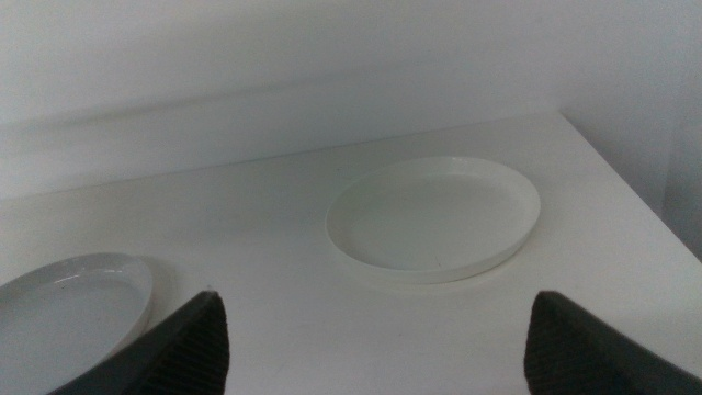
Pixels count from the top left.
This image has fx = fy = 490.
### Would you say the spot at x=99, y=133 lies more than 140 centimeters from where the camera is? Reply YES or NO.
NO

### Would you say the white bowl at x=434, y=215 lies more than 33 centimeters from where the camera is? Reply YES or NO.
YES

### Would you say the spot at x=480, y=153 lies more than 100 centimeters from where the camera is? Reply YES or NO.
NO

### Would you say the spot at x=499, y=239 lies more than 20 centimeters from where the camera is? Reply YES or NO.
YES

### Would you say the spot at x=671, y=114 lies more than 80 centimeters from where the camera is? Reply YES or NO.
NO

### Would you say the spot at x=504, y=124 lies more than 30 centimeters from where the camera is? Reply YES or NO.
YES

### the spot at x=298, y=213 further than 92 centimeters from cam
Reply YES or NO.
NO

